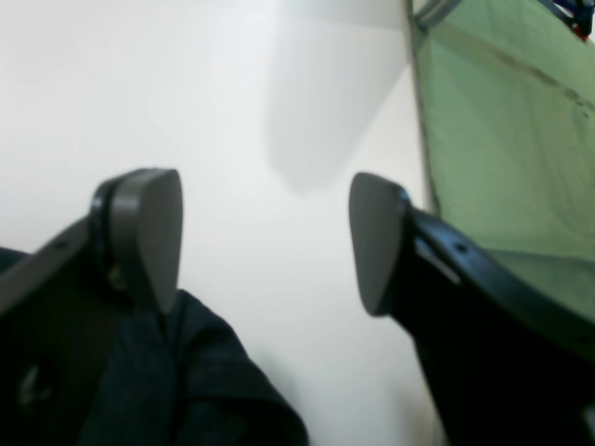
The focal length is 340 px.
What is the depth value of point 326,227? Around 240 mm.
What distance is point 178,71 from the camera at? Around 214 mm.
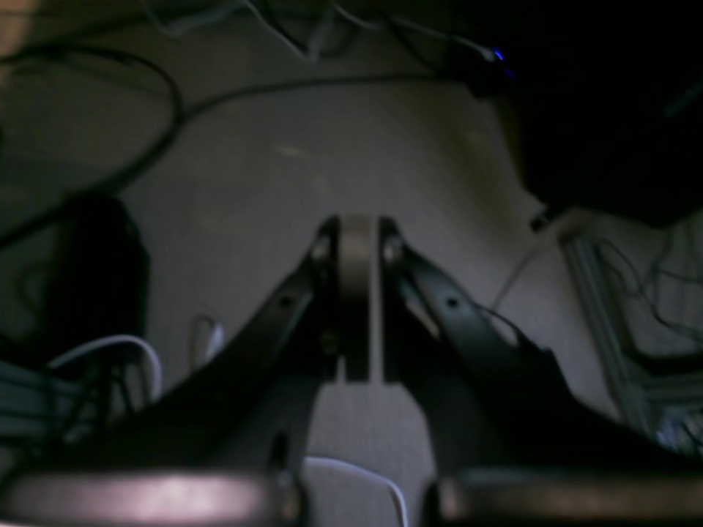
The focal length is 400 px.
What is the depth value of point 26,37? Around 495 mm.
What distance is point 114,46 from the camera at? Around 516 mm.
